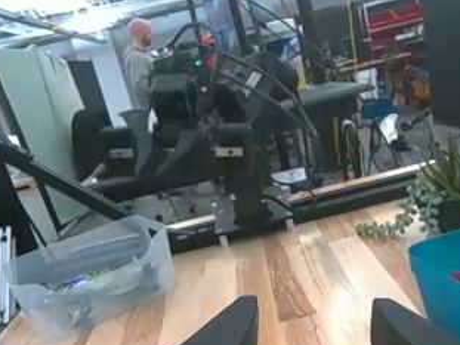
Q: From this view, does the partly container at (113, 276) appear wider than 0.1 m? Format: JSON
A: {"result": true}
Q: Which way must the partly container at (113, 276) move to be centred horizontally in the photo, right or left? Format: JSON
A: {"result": "right"}
